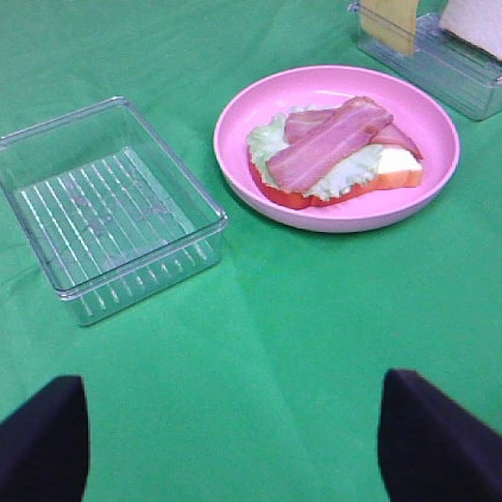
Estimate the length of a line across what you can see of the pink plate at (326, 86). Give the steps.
Real size ~ 20.8 cm
Opposite edges: (214, 148), (459, 148)
Size in the image = 459 - 214 = 245 px
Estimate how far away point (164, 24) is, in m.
0.718
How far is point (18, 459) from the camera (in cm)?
8.5
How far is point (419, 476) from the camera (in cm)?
10.0
